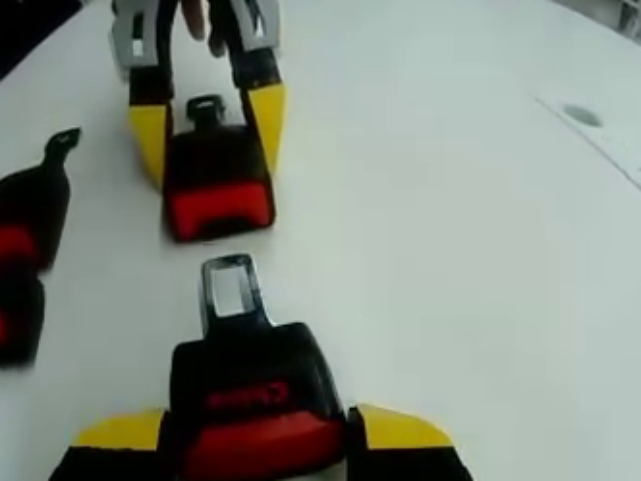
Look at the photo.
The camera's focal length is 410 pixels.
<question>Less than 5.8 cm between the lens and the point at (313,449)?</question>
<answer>nope</answer>
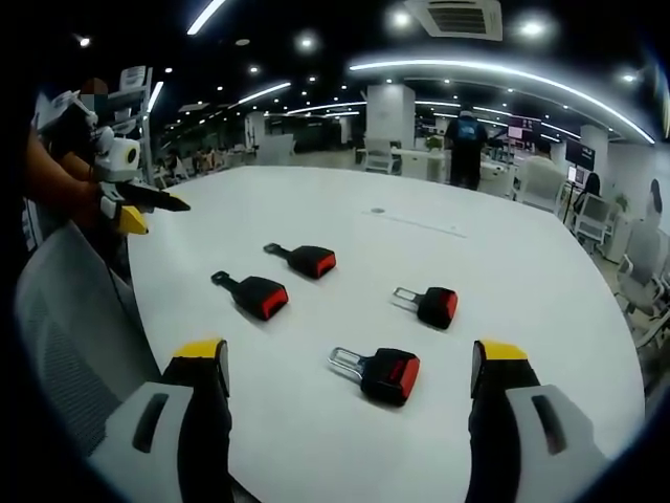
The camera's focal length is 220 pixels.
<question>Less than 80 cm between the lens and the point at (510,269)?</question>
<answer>yep</answer>
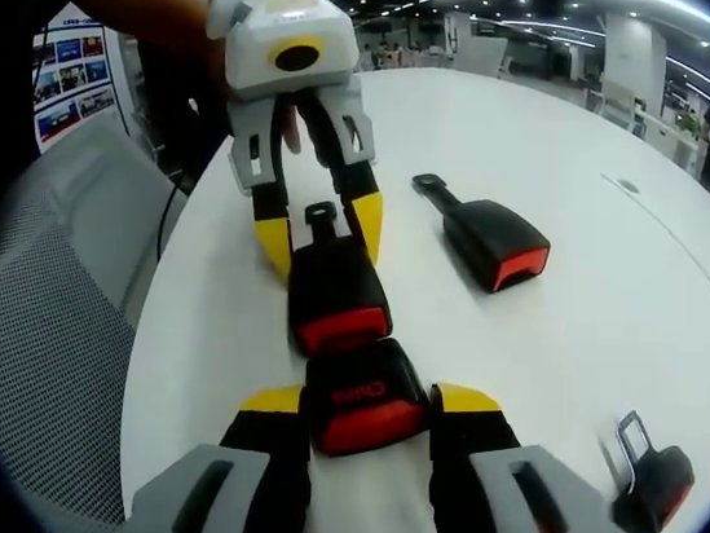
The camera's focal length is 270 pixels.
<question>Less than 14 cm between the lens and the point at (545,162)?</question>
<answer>nope</answer>
